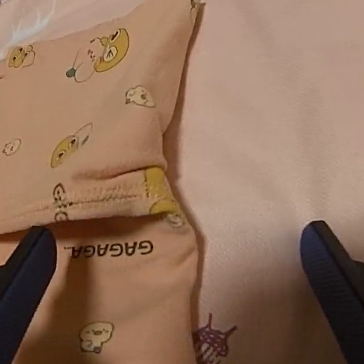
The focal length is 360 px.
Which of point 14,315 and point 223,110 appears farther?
point 223,110

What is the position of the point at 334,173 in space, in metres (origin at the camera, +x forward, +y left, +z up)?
(0.110, -0.050, 0.002)

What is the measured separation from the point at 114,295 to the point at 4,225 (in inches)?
2.47

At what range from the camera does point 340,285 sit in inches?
3.05

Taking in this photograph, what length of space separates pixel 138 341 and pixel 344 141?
93 millimetres

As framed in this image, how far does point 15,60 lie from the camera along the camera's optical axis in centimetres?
24.1

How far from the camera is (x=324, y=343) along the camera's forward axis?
0.085 m

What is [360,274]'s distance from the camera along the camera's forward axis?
7.7 cm

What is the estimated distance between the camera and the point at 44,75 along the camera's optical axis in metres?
0.212

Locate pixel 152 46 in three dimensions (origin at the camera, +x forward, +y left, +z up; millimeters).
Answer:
(170, 15, 68)

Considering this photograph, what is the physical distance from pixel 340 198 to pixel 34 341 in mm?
112

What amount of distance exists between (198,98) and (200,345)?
0.099 metres

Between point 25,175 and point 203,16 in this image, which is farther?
point 203,16

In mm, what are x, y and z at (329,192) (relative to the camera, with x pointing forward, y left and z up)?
(107, -47, -4)

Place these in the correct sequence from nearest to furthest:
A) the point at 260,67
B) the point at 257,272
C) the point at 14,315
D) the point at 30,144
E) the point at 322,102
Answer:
the point at 14,315, the point at 257,272, the point at 322,102, the point at 260,67, the point at 30,144

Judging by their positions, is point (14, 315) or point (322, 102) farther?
point (322, 102)

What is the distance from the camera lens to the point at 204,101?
0.147 m

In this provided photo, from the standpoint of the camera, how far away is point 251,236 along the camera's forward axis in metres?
0.109

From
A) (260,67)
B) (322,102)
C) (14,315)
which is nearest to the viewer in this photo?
(14,315)

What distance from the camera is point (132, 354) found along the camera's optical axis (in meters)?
0.096

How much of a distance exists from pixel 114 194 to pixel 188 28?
0.334ft

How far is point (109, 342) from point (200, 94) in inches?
4.13

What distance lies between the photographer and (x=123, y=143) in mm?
136
